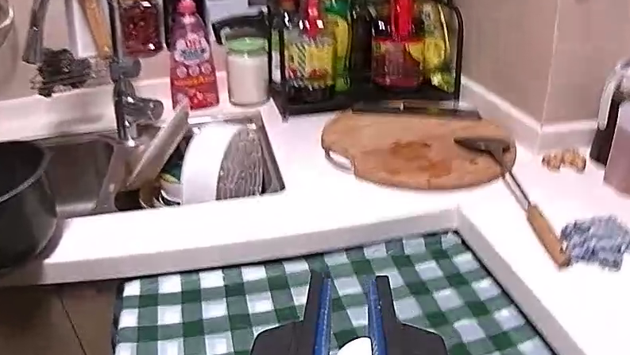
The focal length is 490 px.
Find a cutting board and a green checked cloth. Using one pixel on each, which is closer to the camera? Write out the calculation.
Cutting board: pixel (414, 153), depth: about 81.9 cm
Green checked cloth: pixel (184, 329), depth: about 53.7 cm
Compare the depths: 53.7 < 81.9
Closer to the camera: green checked cloth
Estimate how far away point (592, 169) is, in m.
0.810
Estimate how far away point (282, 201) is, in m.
0.709
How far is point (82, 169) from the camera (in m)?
0.828
